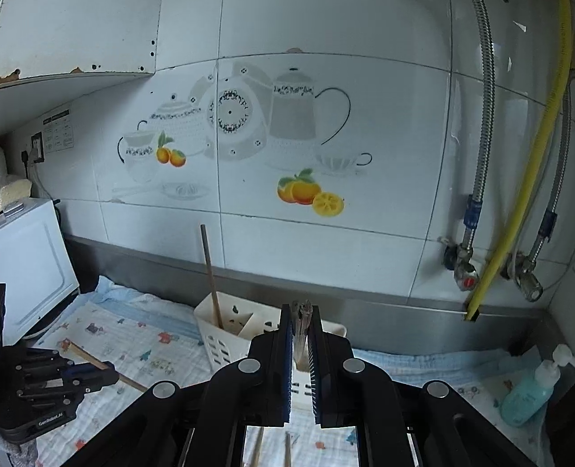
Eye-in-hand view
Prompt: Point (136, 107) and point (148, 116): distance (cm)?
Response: Close to 3.7 cm.

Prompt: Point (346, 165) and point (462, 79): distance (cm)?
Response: Close to 21.1 cm.

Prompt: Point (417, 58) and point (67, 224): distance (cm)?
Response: Close to 87.3 cm.

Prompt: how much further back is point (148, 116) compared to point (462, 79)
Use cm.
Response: By about 13.5 cm.

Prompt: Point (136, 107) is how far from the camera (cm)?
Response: 40.0 cm, roughly.

